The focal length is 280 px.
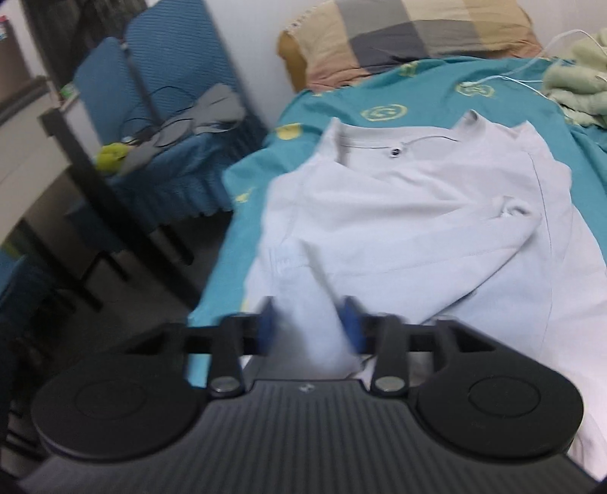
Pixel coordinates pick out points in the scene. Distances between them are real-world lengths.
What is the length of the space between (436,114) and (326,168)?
0.242 meters

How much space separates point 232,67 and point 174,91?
0.801ft

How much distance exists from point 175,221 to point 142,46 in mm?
723

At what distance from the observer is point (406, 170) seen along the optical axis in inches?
9.94

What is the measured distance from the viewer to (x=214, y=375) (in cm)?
6.0

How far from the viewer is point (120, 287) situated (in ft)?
3.532

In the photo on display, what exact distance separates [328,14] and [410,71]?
320mm

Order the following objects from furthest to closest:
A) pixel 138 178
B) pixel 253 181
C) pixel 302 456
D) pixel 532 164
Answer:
pixel 138 178
pixel 253 181
pixel 532 164
pixel 302 456

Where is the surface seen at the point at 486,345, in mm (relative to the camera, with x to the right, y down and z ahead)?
(54, 33, 69)

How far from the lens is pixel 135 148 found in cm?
77.9

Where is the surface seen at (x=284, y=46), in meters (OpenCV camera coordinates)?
(-0.076, -0.580, 0.719)

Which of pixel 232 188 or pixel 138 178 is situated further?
pixel 138 178

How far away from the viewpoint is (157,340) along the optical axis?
0.077 meters

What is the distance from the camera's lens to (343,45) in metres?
0.575

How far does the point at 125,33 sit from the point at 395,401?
131.1cm

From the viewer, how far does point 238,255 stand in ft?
1.002

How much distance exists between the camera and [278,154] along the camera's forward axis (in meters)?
0.401

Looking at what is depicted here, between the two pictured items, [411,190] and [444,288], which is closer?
[444,288]

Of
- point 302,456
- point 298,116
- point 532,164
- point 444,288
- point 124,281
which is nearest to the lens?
point 302,456

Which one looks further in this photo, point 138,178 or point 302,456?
point 138,178

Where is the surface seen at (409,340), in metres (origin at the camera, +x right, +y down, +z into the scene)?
(0.032, 0.032, 0.080)

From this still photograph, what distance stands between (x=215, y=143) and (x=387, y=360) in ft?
2.381

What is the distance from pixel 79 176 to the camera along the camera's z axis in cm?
42.0
